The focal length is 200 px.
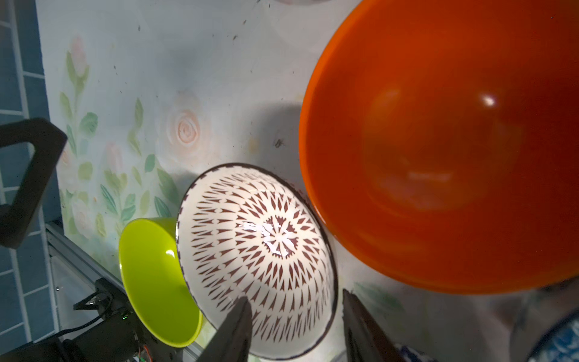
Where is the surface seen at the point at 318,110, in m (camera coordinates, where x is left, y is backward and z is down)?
(-0.012, -0.094, -0.033)

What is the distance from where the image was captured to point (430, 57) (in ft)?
0.309

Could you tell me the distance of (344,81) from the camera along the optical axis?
9.5 cm

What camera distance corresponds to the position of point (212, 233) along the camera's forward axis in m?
0.162

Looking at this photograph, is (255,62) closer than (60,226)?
Yes

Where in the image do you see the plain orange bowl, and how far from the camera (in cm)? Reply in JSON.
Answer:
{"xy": [439, 141], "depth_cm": 10.9}

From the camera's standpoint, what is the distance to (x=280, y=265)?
165mm

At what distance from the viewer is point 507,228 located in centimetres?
8.6

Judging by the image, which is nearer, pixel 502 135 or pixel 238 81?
pixel 502 135

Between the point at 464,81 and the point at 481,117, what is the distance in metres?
0.019

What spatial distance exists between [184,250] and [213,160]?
0.083m

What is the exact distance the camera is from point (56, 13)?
10.74 inches

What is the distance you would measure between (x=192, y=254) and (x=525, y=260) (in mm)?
181

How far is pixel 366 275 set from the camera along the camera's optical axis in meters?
0.152

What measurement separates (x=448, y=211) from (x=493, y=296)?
6.3 centimetres

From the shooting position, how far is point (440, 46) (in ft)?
0.296

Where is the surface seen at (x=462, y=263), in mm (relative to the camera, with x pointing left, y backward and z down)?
(-72, -86, 30)

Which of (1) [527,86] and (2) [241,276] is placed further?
(2) [241,276]
